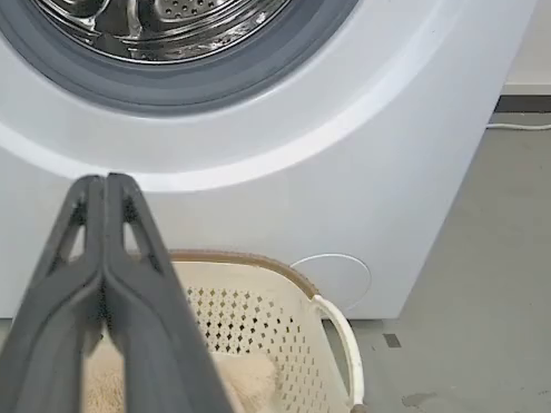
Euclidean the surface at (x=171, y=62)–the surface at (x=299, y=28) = 12.2 centimeters
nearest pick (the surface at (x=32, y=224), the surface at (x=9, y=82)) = The surface at (x=9, y=82)
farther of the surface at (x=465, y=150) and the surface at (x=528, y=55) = The surface at (x=528, y=55)
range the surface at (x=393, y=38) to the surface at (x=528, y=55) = 79.2 centimeters
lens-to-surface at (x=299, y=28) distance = 48.9 centimeters
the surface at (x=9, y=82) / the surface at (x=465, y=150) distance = 44.1 centimeters
